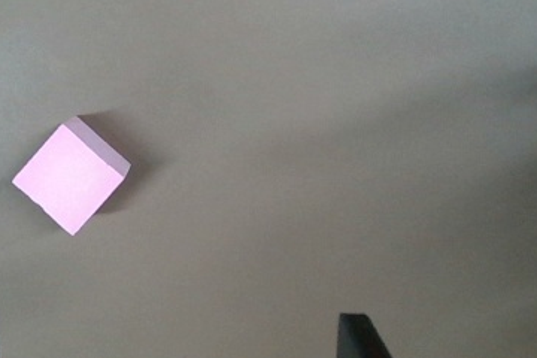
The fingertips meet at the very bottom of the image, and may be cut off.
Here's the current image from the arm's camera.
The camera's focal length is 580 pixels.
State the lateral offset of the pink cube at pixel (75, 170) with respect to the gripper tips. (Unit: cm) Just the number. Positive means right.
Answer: -8.6
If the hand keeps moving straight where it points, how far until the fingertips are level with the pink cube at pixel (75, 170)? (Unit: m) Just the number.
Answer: 0.269
